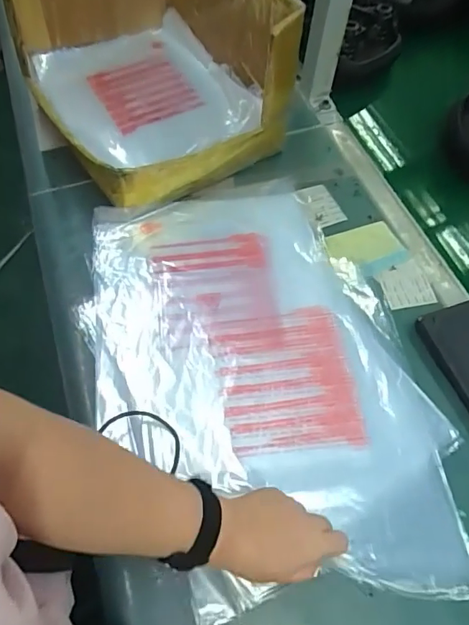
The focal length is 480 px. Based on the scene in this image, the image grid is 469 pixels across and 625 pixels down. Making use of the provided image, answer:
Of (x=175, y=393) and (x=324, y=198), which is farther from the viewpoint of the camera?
(x=324, y=198)

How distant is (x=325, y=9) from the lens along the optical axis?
0.76 meters

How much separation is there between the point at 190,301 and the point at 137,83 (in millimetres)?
446

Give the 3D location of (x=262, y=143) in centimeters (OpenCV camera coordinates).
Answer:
(4.0, -25.1, 69.7)

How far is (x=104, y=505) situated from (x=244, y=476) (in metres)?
0.22

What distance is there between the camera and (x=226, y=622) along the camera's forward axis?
0.47 metres

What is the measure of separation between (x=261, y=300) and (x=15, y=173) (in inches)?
57.41

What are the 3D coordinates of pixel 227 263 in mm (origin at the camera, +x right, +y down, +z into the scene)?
(-11, -70, 666)

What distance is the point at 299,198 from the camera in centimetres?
72.7

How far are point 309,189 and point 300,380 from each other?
310mm

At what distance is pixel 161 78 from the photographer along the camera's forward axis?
0.82 m

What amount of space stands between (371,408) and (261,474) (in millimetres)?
152

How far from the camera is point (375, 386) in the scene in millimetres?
591

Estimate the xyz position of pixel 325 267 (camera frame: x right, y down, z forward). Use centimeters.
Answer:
(12.4, -6.3, 66.3)

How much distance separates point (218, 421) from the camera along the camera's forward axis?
0.56 metres

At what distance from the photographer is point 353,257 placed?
69.0 cm

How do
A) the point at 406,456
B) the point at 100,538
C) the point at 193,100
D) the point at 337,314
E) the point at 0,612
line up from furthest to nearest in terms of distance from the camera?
1. the point at 193,100
2. the point at 337,314
3. the point at 406,456
4. the point at 100,538
5. the point at 0,612

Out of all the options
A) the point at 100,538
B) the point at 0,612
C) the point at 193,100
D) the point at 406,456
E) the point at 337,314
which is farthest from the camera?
the point at 193,100

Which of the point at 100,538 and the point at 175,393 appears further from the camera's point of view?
the point at 175,393

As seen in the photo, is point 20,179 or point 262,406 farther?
point 20,179

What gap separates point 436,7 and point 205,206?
621mm

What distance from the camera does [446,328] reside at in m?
0.62

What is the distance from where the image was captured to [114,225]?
2.232ft
